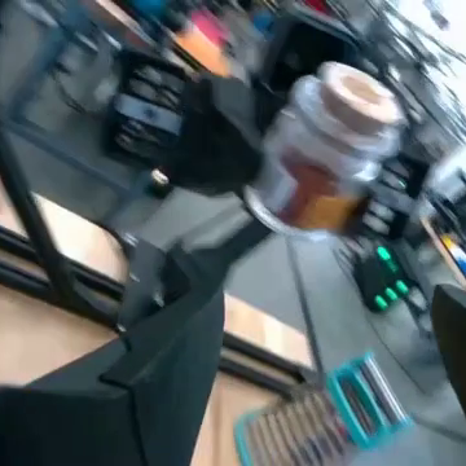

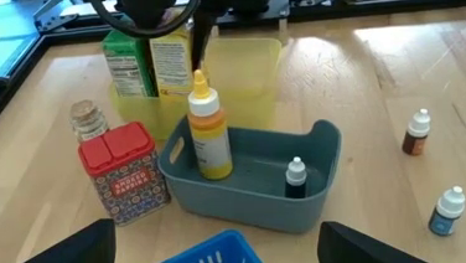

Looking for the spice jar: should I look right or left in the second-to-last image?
Right
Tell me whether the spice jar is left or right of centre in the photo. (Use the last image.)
Left
